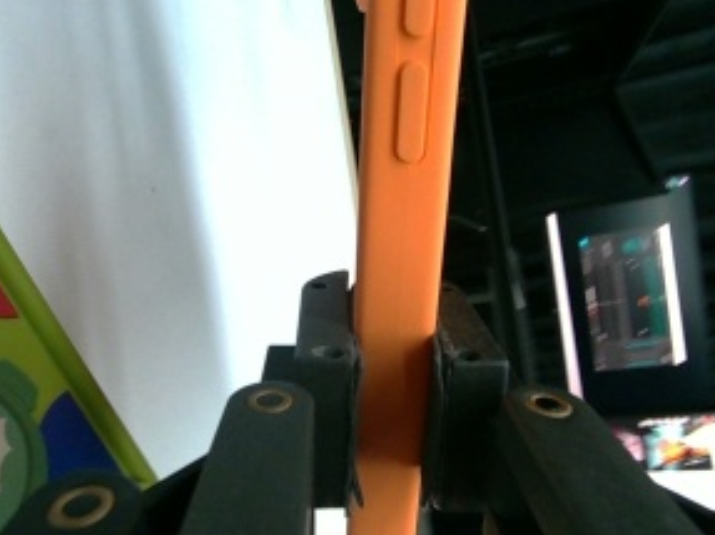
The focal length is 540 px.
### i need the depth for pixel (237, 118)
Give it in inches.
approx. 10.0 in

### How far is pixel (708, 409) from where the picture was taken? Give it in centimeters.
approx. 135.4 cm

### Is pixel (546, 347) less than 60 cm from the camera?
no

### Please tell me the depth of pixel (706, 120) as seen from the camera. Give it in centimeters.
approx. 152.3 cm

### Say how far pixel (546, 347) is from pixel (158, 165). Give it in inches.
approx. 54.1 in

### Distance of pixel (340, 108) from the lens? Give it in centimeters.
approx. 42.3 cm

